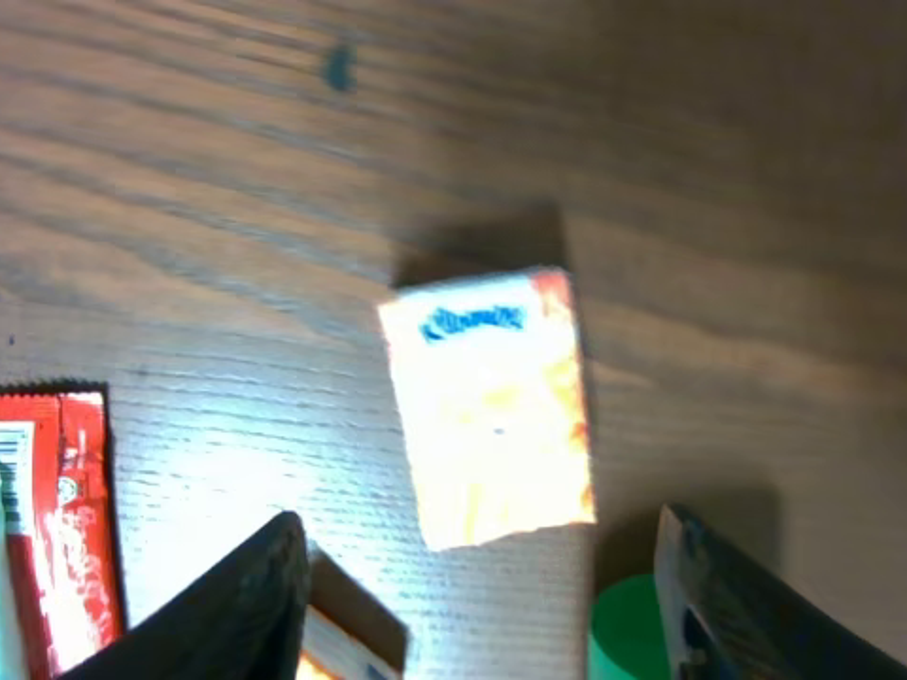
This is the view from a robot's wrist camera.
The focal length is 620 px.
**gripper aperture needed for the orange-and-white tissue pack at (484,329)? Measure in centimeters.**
roughly 5.0 centimeters

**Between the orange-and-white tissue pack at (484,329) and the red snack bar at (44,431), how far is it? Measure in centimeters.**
roughly 13.1 centimeters

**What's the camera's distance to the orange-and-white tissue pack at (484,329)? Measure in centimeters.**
roughly 16.5 centimeters

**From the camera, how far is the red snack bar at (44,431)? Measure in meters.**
roughly 0.176 meters

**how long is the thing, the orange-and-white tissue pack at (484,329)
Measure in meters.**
roughly 0.073 meters

